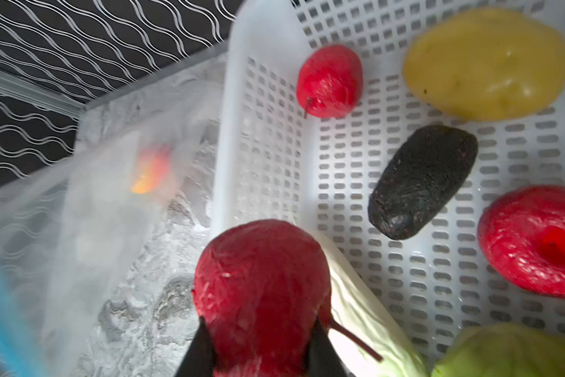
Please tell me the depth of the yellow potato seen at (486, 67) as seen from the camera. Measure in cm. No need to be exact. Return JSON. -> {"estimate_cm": 17}
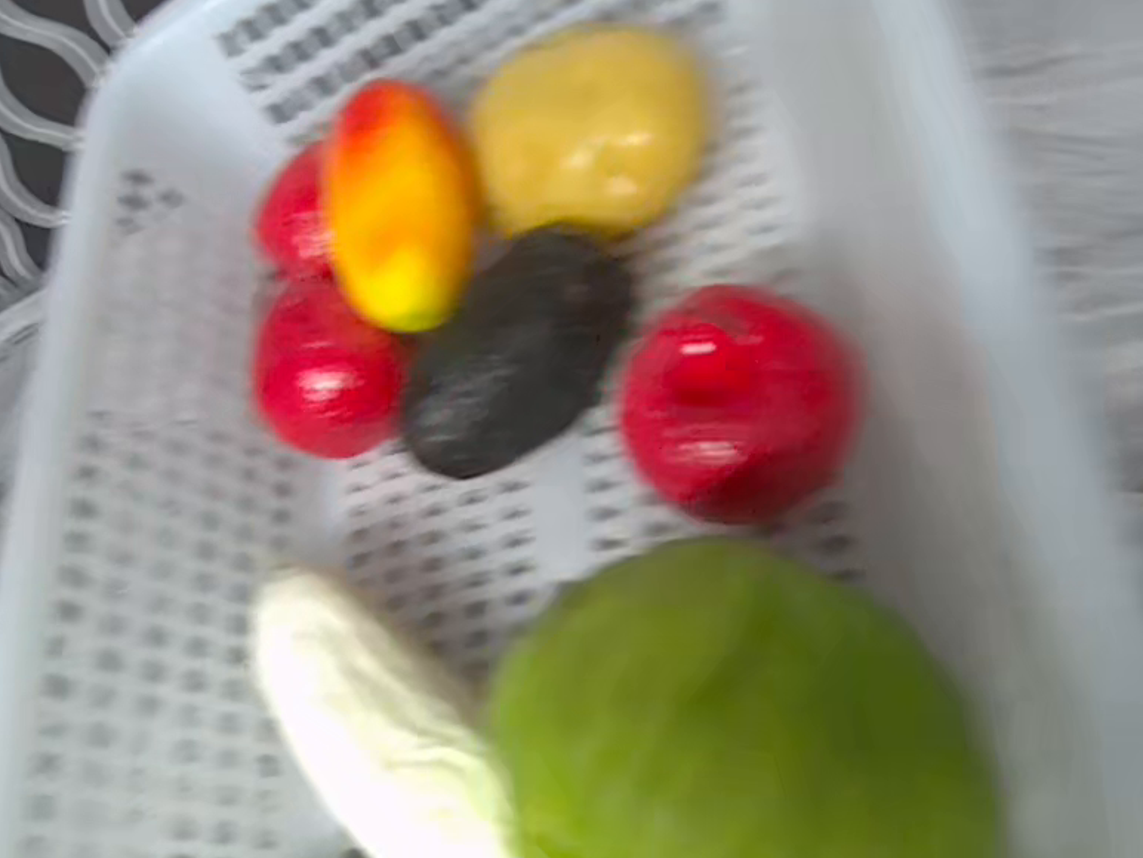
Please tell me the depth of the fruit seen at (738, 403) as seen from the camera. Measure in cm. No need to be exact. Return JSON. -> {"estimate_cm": 24}
